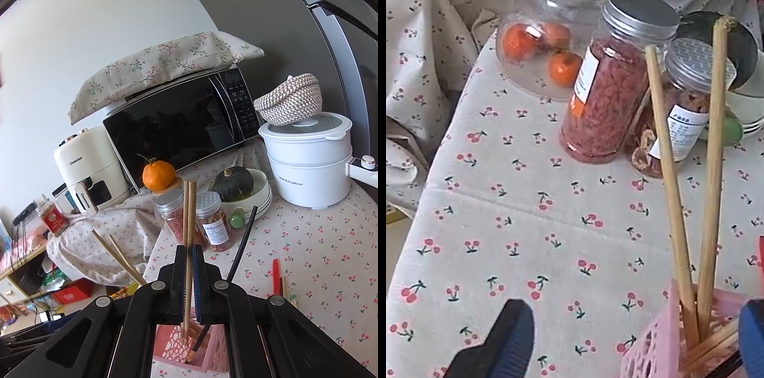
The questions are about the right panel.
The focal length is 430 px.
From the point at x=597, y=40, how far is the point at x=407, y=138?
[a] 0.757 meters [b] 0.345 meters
b
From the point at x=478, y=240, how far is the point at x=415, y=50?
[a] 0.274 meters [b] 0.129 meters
a
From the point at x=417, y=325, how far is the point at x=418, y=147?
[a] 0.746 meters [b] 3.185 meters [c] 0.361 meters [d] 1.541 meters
c
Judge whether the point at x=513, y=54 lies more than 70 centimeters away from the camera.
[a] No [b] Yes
a
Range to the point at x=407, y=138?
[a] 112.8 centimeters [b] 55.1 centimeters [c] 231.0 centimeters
b
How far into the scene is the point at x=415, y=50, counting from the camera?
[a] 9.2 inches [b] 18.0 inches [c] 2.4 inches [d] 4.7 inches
b
